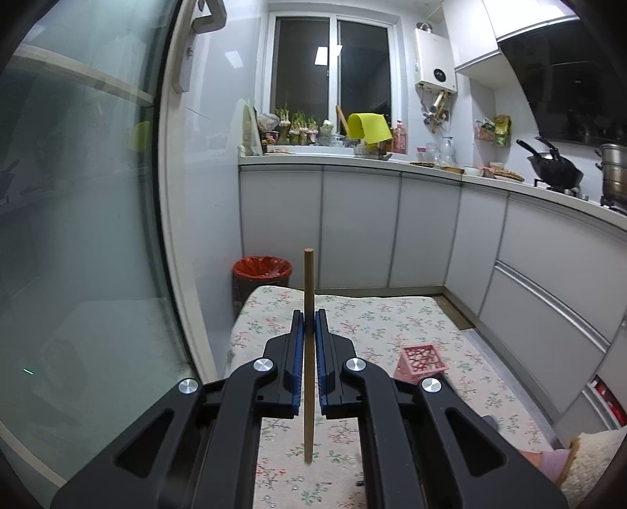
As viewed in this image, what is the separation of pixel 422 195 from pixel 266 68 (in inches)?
57.07

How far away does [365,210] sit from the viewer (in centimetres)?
115.3

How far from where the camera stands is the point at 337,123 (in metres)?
1.562

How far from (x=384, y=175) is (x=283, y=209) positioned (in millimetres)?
522

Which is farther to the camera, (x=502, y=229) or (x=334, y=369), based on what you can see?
(x=502, y=229)

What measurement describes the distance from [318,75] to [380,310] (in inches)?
68.06

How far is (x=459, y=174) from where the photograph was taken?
42.71 inches

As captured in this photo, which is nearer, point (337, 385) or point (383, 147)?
point (337, 385)

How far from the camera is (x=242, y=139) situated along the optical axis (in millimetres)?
1056

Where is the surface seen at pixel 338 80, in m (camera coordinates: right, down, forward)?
(0.224, -1.368, 1.473)

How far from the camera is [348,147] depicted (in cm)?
157.6

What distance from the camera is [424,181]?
3.646ft

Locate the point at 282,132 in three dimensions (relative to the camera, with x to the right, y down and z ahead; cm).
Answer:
(-18.8, -87.9, 150.6)

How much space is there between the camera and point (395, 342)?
56.1 centimetres

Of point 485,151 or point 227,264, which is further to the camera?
point 485,151

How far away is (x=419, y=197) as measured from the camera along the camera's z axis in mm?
1140

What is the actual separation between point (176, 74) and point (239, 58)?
0.952 metres

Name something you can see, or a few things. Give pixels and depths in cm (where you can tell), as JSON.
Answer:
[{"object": "wok", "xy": [554, 166]}, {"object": "red-lined bin", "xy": [261, 270]}, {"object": "floral tablecloth", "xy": [371, 320], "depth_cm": 64.5}, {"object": "glass door", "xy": [78, 215]}, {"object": "pink perforated basket", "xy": [421, 361], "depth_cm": 41.5}, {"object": "brown wooden chopstick", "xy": [308, 290]}]
